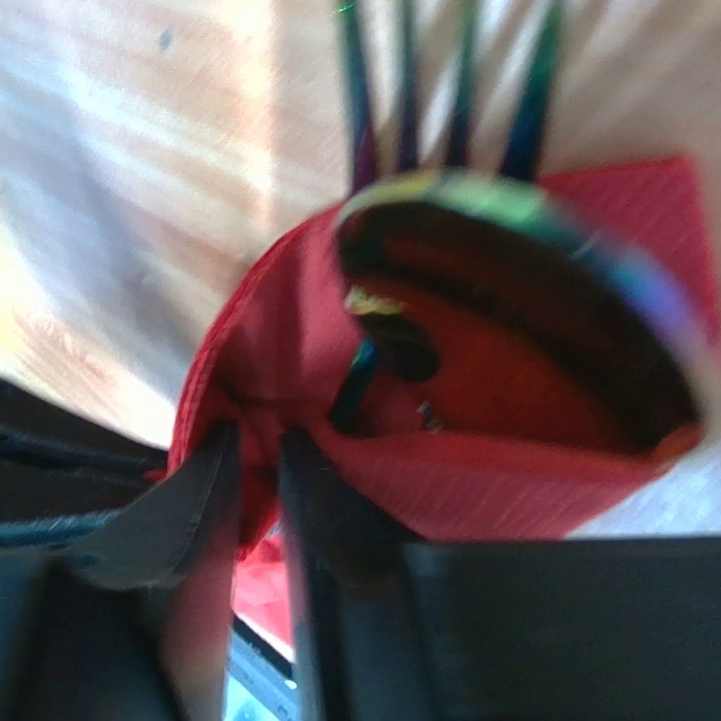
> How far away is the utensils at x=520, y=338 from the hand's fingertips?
Distance is 7.9 cm.
